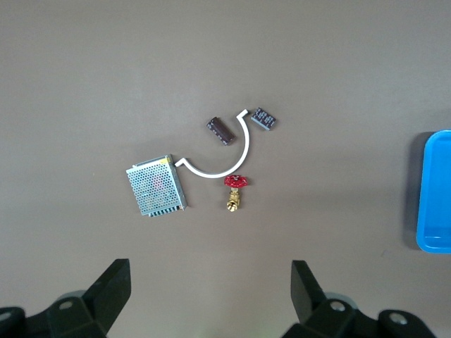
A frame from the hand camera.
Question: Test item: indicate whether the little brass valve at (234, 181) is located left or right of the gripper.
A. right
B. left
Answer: A

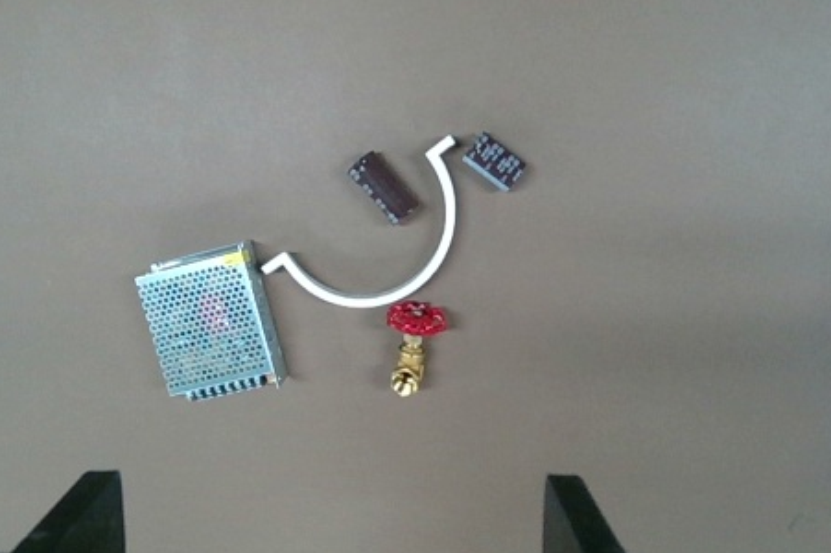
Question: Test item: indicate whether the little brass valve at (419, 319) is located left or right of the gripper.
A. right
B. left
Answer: A

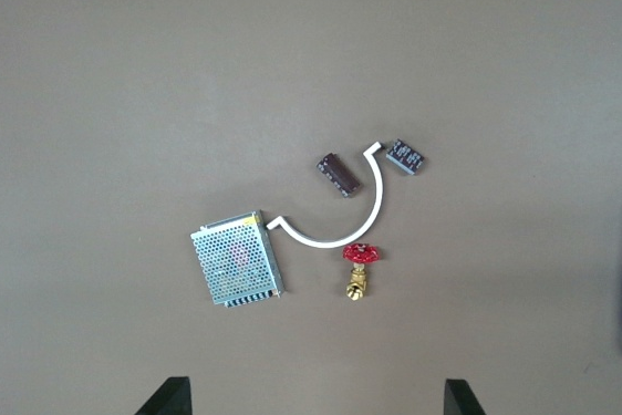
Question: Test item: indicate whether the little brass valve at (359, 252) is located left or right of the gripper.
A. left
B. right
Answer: B

